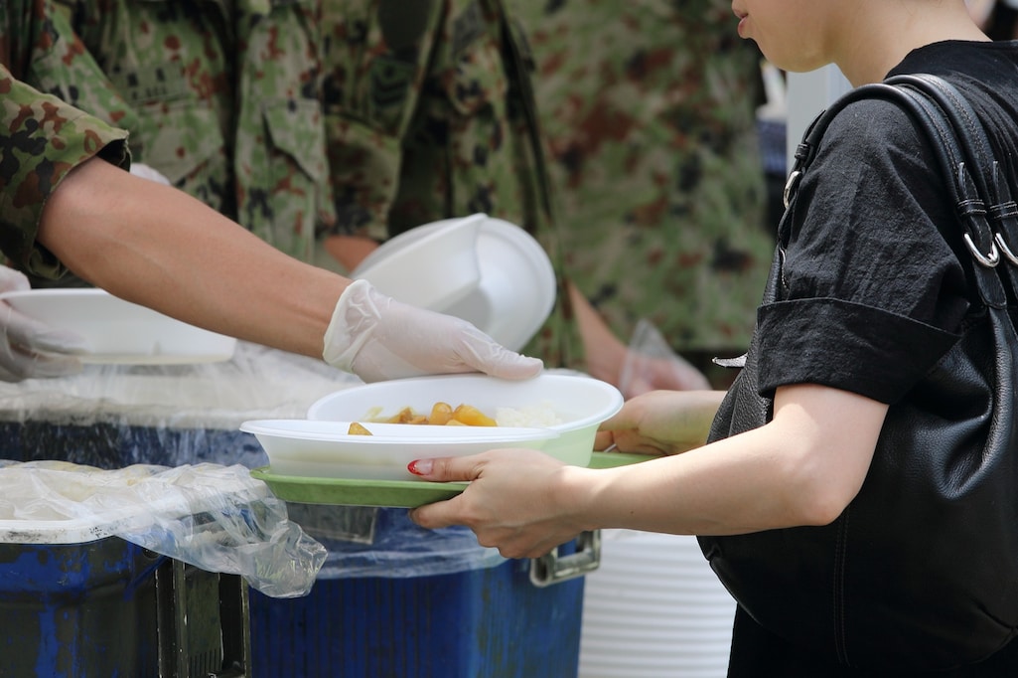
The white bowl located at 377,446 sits 1.31 metres from the camera.
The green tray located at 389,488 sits 1.30 metres from the camera.
